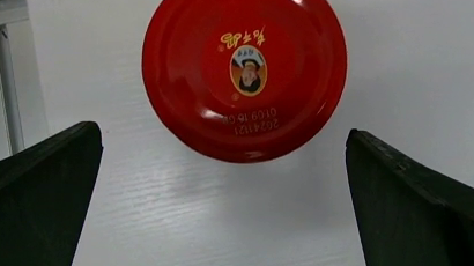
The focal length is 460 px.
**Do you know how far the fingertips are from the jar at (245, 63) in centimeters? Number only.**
2.6

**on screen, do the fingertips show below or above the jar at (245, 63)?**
below

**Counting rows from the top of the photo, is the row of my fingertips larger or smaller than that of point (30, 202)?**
smaller

